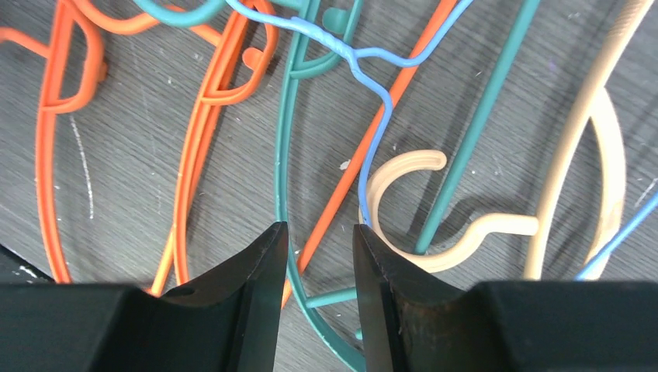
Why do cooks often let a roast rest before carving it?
Resting helps the meat hold on to its juices when it is cut.
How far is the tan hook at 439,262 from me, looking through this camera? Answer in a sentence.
The camera depth at the tan hook at 439,262 is 7.3 inches.
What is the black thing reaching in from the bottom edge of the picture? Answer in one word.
Gripper
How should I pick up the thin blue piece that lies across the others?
Lift it gently, avoiding tangles
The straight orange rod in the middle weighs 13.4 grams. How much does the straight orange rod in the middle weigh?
13.4 grams
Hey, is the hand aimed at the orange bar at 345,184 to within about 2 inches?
Yes
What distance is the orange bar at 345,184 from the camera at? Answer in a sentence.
Along the camera's viewing axis, the orange bar at 345,184 is 7.4 inches out.
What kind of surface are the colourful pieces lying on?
A scuffed grey surface
